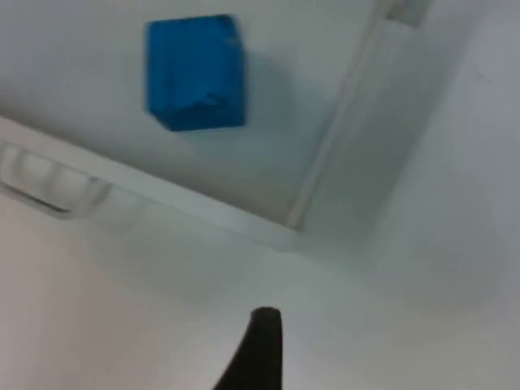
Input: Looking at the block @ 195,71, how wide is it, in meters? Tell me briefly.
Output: Side to side, the width of the block @ 195,71 is about 0.059 meters.
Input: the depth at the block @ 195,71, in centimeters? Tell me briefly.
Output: The block @ 195,71 appears at a camera distance of 27.0 centimeters.
